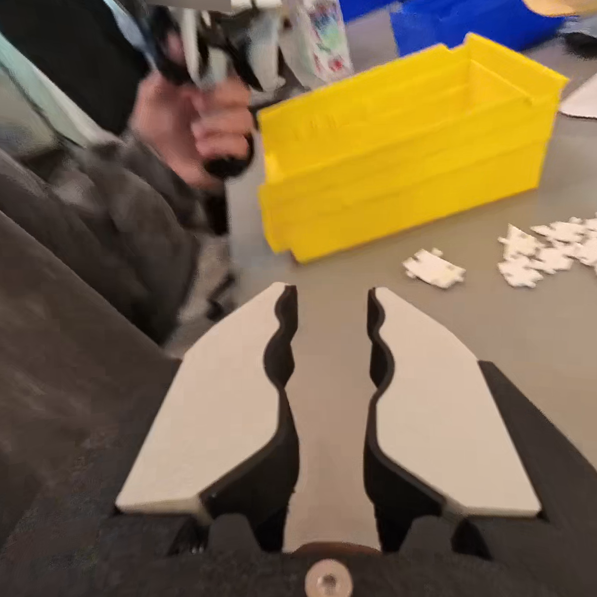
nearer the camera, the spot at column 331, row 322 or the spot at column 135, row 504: The spot at column 135, row 504.
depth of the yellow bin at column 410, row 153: 34.6 centimetres.
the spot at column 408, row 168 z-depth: 35.6 centimetres.
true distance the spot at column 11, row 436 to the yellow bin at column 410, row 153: 35.1 centimetres.
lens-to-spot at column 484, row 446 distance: 6.7 centimetres.
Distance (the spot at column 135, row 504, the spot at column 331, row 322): 29.5 centimetres.
